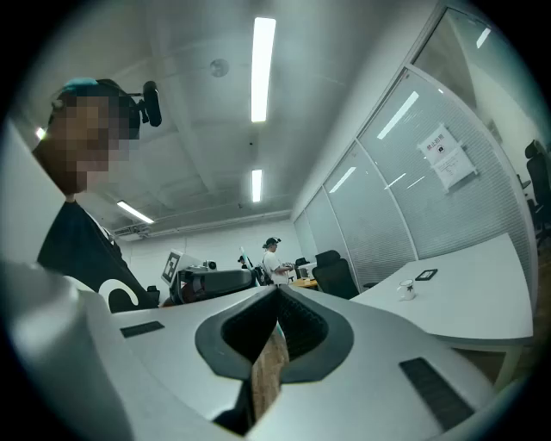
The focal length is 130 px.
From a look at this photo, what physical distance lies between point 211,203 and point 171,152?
217.5 centimetres

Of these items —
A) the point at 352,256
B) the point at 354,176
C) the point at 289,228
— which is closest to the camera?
the point at 354,176

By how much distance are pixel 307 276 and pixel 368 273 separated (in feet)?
3.515

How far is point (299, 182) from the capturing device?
11.374 feet

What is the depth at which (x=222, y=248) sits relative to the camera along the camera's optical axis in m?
3.974

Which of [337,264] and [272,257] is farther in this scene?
[272,257]

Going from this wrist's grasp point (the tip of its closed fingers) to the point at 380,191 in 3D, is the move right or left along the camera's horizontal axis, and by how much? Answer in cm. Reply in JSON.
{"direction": "right", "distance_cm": 125.8}

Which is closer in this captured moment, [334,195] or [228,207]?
[334,195]

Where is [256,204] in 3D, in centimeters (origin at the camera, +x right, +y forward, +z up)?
(-66.3, 417.3, 53.9)

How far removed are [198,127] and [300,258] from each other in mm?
4155

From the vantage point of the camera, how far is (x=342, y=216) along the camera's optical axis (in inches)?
83.06

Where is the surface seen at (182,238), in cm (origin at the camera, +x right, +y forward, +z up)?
(-335.9, 397.0, -60.0)

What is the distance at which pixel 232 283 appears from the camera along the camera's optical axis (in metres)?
0.161

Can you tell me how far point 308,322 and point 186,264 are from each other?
220 millimetres

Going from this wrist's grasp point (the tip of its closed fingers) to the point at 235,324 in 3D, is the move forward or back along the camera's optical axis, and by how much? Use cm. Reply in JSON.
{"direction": "back", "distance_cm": 4.5}

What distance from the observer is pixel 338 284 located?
1.447m

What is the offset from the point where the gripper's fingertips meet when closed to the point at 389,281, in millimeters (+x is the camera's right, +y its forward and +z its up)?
(951, 728, -453)

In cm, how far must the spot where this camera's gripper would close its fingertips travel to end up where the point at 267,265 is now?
218.2

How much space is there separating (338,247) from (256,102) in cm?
262.4

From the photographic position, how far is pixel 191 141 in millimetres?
2229

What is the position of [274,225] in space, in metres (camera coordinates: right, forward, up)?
(-0.108, 4.443, -0.142)

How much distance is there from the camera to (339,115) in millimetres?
1585

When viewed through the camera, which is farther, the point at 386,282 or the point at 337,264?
the point at 337,264

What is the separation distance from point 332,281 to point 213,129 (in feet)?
11.126

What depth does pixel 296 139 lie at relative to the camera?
2.724 metres

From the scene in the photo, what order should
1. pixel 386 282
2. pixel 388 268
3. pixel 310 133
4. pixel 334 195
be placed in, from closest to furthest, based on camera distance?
pixel 386 282 < pixel 388 268 < pixel 334 195 < pixel 310 133

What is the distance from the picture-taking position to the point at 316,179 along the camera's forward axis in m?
2.624
